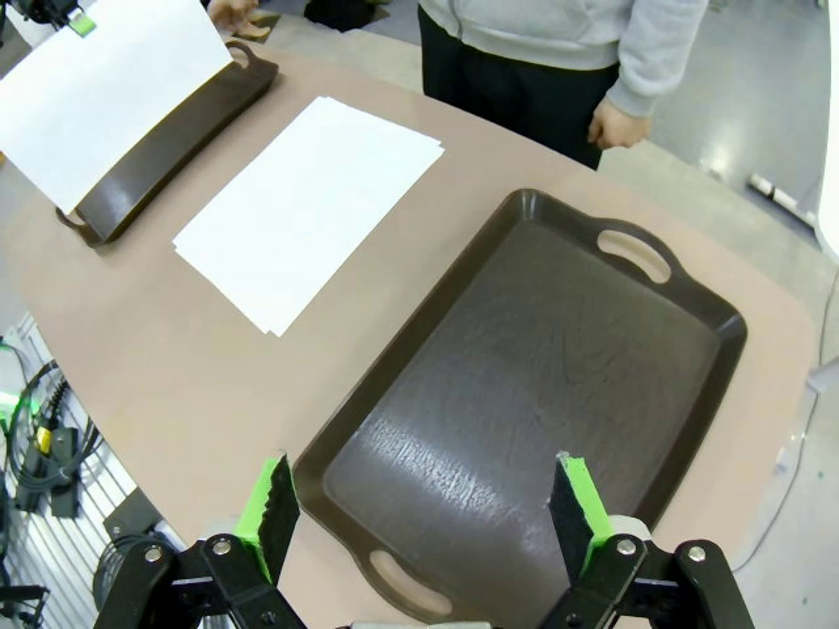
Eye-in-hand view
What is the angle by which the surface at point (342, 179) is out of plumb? 90 degrees
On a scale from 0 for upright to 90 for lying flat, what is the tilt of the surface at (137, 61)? 20 degrees
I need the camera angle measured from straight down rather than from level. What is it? 24 degrees
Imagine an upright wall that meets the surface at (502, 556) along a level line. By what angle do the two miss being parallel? 90 degrees
